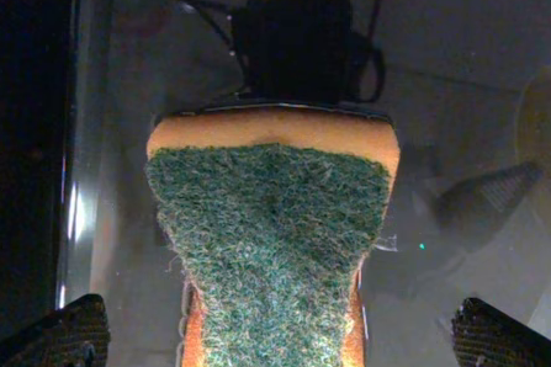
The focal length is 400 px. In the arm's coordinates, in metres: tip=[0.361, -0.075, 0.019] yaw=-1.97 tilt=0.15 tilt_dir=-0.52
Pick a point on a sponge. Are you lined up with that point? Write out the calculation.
Sponge: pixel (271, 176)
Going straight down, the gripper lands at: (277, 318)
Error right in the picture: about -0.001 m
Error up in the picture: about 0.036 m
Picture right, in the arm's axes = (cos(yaw), sin(yaw)) = (cos(-1.97), sin(-1.97)) = (-0.389, -0.921)
Picture up, in the arm's axes = (-sin(yaw), cos(yaw)) = (0.921, -0.389)
Move = error right * picture right + error up * picture up = -0.001 * (-0.389, -0.921) + 0.036 * (0.921, -0.389) = (0.034, -0.013) m
New position = tip + move = (0.361, -0.075) + (0.034, -0.013) = (0.395, -0.088) m
Length of the move = sqrt(0.034^2 + (-0.013)^2) = 0.036 m
Lined up (within 0.02 m)? 0.036 >= 0.02, so no
